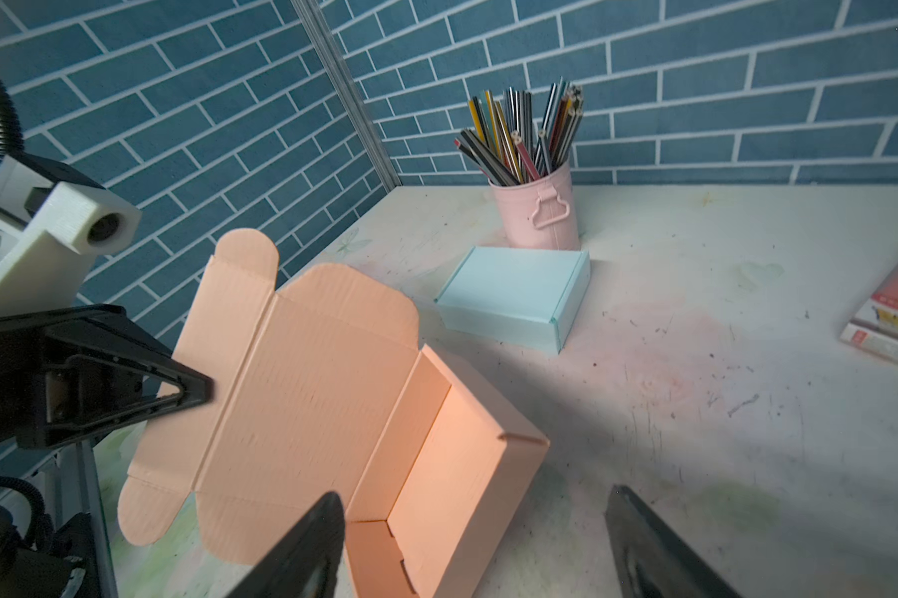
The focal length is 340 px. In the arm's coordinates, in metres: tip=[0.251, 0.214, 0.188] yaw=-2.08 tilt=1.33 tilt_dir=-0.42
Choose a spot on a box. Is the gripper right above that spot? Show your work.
Box: at (510, 295)
Where the gripper would land: below the picture
Offset right in the picture ≈ 0.002 m
Offset up in the picture ≈ 0.246 m
Picture right, in the arm's axes = (cos(yaw), sin(yaw)) = (cos(-2.08), sin(-2.08)) = (-0.487, -0.873)
Picture up, in the arm's axes = (-sin(yaw), cos(yaw)) = (0.873, -0.487)
Move = offset right * picture right + offset up * picture up = 0.002 * (-0.487, -0.873) + 0.246 * (0.873, -0.487) = (0.214, -0.122) m
Target = tip + move = (0.251, 0.214) + (0.214, -0.122) = (0.465, 0.092) m
Length of the move = sqrt(0.214^2 + (-0.122)^2) = 0.246 m
Lined up (within 0.02 m)? 0.246 >= 0.02, so no
